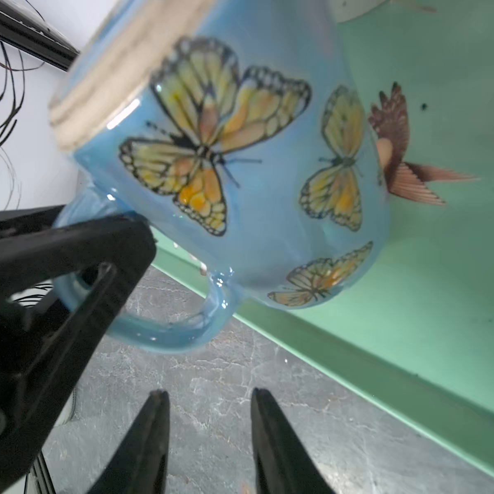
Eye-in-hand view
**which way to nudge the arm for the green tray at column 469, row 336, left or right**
Right.

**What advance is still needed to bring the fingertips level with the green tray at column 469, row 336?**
2.4 centimetres.

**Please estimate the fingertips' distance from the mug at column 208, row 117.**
8.4 centimetres.

